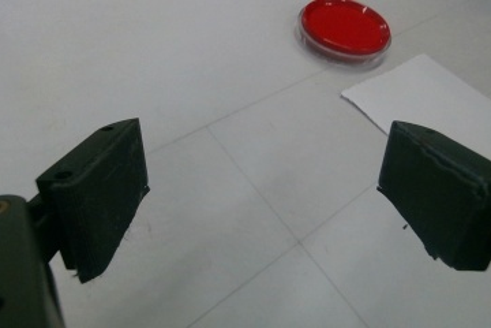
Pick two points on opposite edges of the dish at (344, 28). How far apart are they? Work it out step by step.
Real size ≈ 7.8 cm
Edges: (300, 31), (389, 31)
Apparent size = 389 - 300 = 89 px
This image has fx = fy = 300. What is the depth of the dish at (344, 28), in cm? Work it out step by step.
Depth = focal length * real size / apparent size = 300 * 7.8 / 89 = 26.3 cm
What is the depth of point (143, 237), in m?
0.150
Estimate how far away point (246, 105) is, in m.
0.207
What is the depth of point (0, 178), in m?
0.159
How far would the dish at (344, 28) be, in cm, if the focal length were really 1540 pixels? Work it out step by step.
Depth = focal length * real size / apparent size = 1540 * 7.8 / 89 = 135.0 cm
